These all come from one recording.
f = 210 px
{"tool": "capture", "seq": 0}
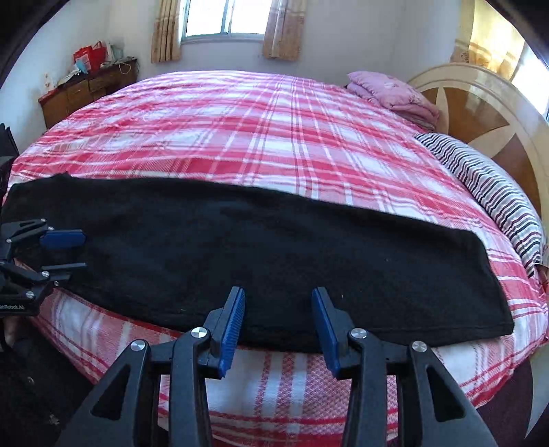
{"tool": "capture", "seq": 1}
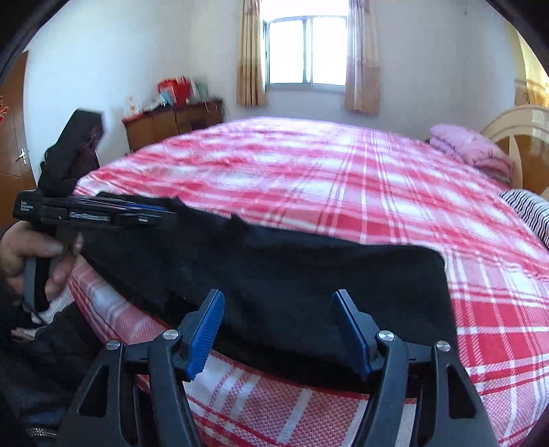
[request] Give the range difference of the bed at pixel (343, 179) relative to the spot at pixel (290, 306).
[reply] 0.245m farther.
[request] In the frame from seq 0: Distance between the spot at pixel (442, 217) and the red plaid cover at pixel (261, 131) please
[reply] Approximately 0.344m.
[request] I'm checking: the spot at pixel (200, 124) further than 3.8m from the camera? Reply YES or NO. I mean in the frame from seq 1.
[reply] NO
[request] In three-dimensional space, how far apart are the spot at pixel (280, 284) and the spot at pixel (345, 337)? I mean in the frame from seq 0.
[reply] 0.066m or so.
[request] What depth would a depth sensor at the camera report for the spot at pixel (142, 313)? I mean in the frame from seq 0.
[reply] I'd say 0.119m.
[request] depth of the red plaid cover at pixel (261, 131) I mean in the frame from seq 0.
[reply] 0.366m or so.
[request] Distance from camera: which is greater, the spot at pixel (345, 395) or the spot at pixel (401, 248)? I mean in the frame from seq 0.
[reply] The spot at pixel (401, 248) lies farther out.
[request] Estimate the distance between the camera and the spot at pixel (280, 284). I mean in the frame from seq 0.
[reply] Somewhere near 0.134m.
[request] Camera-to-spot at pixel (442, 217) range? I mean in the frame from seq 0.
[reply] It's about 0.229m away.
